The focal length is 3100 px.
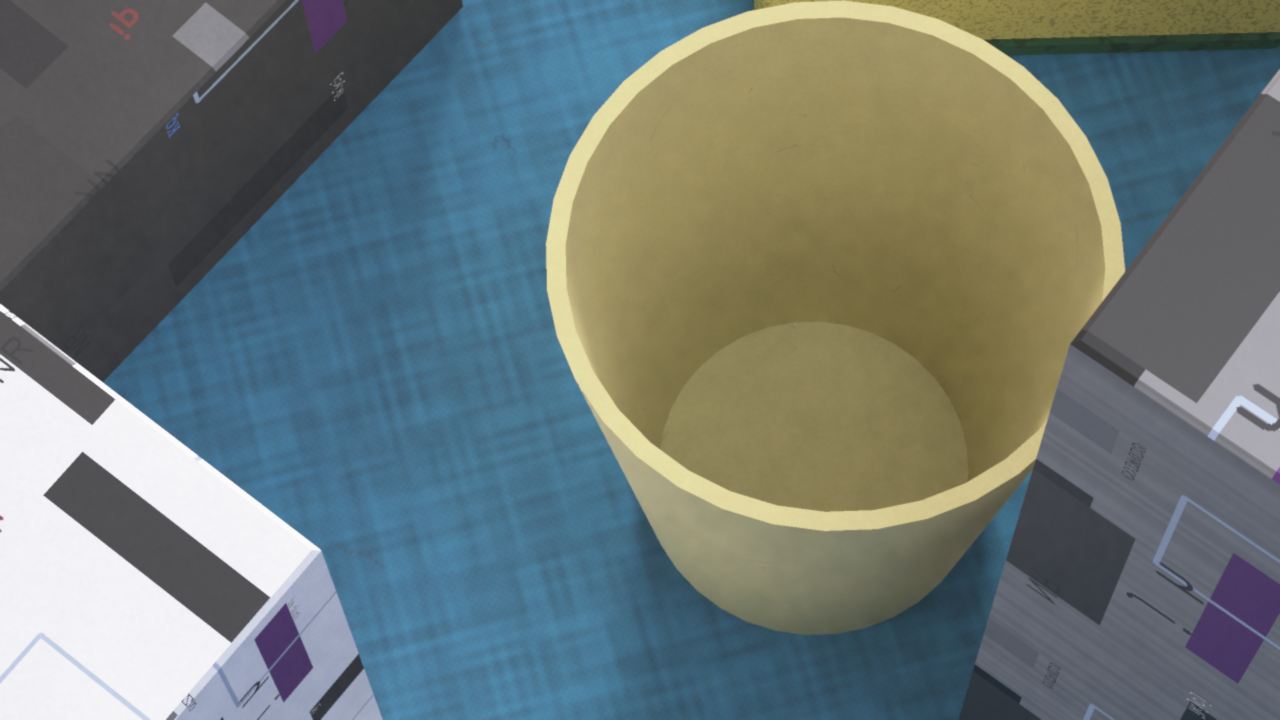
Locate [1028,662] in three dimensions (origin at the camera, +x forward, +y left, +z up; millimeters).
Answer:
(454, -57, -44)

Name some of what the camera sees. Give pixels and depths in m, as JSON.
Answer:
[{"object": "cup", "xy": [826, 298], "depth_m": 0.570}]

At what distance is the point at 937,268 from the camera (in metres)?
0.55

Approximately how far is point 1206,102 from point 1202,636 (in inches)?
8.66

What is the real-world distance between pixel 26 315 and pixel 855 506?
0.15 meters

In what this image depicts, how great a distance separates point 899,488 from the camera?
22.25 inches

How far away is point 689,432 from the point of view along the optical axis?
57.0cm

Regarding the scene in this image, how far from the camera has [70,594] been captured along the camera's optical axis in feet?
1.31

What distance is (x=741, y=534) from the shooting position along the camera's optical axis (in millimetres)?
479

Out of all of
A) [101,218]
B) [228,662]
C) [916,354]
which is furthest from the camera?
[916,354]

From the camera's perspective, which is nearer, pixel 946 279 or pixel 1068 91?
pixel 946 279

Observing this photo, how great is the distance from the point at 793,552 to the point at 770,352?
0.10 meters

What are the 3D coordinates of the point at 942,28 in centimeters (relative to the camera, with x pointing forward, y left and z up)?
(49.3, -4.8, 5.3)

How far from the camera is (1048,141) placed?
0.49 metres

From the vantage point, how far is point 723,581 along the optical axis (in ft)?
1.74

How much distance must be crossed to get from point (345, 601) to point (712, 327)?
3.29 inches

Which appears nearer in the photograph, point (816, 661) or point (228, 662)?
point (228, 662)

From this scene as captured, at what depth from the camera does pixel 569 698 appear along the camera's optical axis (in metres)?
0.56
